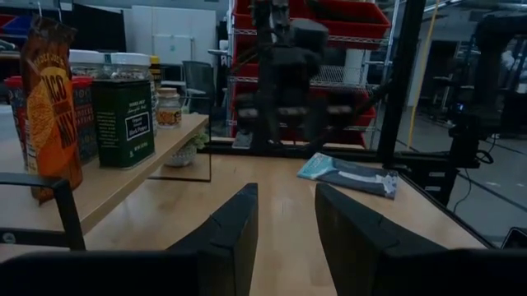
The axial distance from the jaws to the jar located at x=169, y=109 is 30.3 cm.
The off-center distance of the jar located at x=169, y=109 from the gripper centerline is 15.7 cm to the left.
